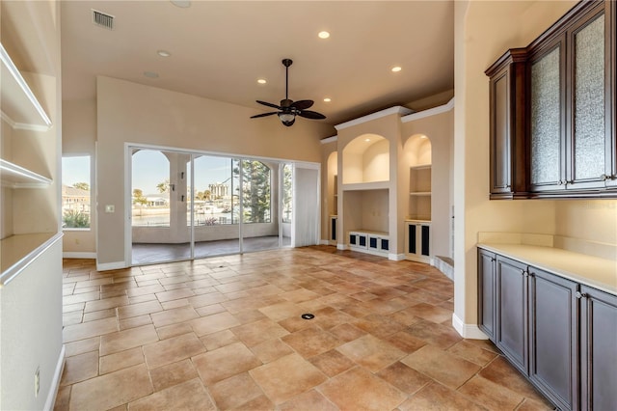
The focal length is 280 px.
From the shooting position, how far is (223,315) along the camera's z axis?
11.0 ft

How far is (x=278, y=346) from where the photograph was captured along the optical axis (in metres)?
2.66

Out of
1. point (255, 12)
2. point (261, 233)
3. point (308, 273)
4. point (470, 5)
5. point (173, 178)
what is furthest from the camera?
point (261, 233)

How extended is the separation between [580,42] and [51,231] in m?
4.17

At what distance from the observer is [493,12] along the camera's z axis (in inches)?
109

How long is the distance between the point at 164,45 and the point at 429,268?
242 inches

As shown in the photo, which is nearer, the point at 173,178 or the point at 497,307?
the point at 497,307

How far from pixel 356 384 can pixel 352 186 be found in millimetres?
5754

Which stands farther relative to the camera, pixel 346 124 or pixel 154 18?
pixel 346 124

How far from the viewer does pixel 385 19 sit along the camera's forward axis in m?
3.78

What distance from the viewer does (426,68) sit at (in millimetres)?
5152

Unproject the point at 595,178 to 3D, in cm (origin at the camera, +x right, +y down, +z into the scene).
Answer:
(186, -18, 181)

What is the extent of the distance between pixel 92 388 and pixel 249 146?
5.87m

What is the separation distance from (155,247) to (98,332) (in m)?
4.51

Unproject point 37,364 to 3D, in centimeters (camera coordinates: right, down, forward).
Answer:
(-156, 91, 160)

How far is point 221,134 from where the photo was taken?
6777mm

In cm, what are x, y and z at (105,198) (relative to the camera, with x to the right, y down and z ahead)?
(-396, -14, 546)

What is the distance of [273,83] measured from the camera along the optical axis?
19.1ft

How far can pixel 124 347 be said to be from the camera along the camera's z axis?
2643 mm

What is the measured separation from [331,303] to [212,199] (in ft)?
14.2

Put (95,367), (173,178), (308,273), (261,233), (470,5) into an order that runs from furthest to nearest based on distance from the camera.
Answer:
(261,233)
(173,178)
(308,273)
(470,5)
(95,367)

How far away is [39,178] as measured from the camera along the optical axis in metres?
1.65

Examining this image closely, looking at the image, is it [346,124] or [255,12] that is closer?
[255,12]
